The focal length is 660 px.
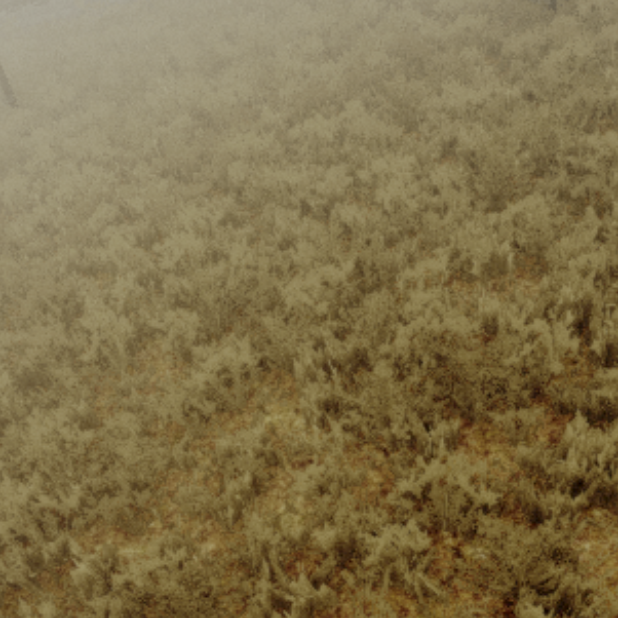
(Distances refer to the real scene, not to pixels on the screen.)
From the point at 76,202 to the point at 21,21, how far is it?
14.8m

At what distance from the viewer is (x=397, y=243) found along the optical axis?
286 inches

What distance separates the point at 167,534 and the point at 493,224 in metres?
4.37

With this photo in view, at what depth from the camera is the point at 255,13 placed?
15577mm

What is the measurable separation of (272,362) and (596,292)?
9.17ft

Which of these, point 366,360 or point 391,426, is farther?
point 366,360

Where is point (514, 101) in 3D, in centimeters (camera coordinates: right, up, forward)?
(246, 247, 861)

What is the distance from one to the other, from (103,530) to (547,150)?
6.11 metres

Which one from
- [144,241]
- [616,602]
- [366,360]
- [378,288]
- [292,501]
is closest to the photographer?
[616,602]

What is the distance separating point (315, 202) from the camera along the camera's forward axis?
26.1 ft

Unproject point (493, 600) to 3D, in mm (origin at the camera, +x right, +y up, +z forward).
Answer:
(1114, -1785, 3933)

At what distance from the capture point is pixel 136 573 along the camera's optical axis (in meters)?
3.96

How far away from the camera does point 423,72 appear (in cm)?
1092

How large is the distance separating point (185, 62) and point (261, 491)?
35.4 ft

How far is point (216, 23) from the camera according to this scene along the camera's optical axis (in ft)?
48.1

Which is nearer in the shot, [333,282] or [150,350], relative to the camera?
[333,282]

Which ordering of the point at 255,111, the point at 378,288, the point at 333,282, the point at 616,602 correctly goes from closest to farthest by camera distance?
the point at 616,602 → the point at 333,282 → the point at 378,288 → the point at 255,111

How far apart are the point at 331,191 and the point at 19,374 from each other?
162 inches

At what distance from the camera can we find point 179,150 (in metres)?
9.36

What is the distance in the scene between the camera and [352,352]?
5629 millimetres

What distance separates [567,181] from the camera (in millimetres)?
7196

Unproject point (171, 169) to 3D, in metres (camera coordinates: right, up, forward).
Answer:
(-2.02, 1.97, 9.62)

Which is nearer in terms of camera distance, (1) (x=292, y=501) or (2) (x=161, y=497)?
(1) (x=292, y=501)
